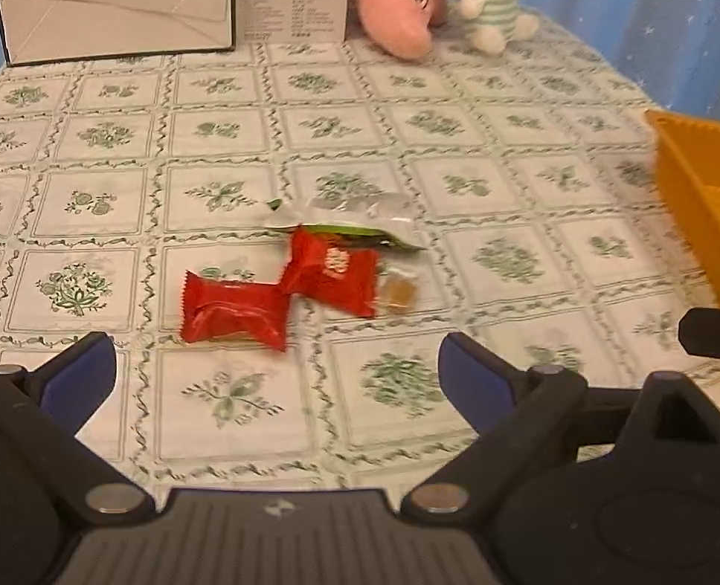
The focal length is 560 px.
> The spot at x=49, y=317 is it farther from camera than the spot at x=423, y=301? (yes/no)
No
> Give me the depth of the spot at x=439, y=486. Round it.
The spot at x=439, y=486 sits about 7 cm away.
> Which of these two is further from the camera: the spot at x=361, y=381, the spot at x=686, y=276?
The spot at x=686, y=276.
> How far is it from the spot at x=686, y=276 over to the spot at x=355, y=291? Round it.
Looks like 28 cm.
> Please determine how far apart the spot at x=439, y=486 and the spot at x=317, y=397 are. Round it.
My estimate is 24 cm.
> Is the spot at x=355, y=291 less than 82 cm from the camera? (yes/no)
Yes
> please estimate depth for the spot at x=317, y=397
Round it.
Estimated at 31 cm.
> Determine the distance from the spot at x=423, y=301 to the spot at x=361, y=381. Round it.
About 8 cm apart.
